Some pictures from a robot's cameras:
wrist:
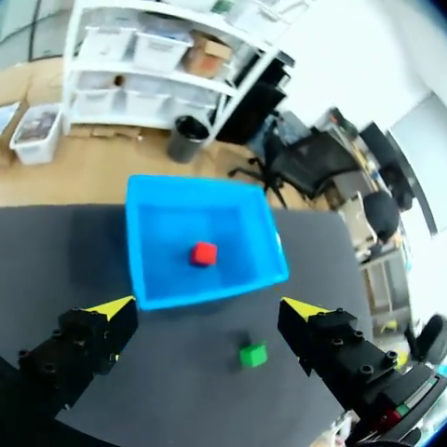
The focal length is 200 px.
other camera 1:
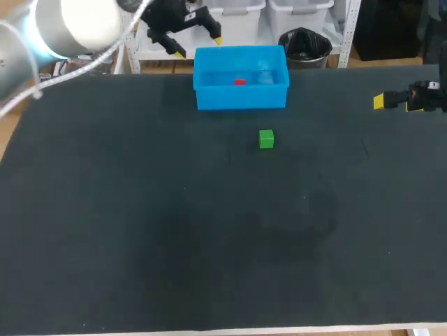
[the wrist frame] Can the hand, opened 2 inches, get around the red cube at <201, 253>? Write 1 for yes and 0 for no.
1

